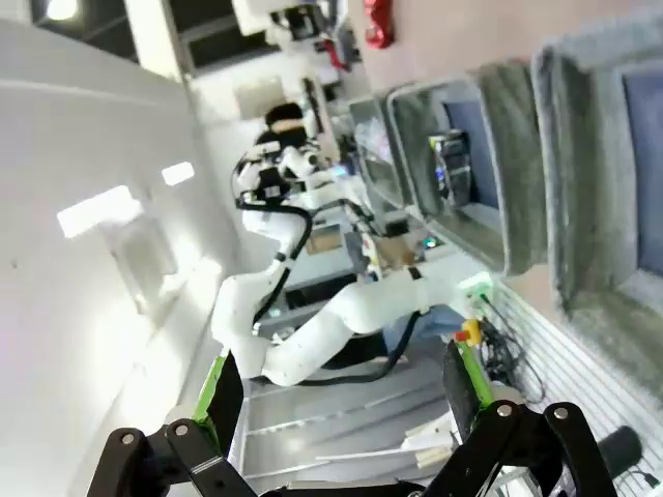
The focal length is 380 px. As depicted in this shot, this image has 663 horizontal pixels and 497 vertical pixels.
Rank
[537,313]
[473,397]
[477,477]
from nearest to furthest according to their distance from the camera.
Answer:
[477,477]
[473,397]
[537,313]

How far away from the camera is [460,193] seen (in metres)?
0.537

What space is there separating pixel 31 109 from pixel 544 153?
3.019m

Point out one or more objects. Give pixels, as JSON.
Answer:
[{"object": "baskets", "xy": [539, 136]}]

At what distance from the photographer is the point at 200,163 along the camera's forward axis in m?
6.158

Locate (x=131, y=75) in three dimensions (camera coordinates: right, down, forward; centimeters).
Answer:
(-256.0, -236.4, 402.1)

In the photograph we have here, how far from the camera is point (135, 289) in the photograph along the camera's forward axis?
2.970m

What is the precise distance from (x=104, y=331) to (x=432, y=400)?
132.51 inches

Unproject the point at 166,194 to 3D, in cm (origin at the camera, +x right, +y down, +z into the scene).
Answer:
(-203.2, -79.7, 438.5)

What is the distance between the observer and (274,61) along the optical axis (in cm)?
579.2

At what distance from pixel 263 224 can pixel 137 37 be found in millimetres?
5953

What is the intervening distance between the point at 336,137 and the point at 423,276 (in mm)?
1700

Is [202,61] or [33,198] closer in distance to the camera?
[33,198]

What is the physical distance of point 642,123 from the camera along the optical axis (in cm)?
19.0

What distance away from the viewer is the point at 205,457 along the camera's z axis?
86 mm

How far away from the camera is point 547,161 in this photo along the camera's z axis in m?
0.243

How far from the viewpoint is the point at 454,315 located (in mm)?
2706

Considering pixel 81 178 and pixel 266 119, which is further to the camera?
pixel 266 119
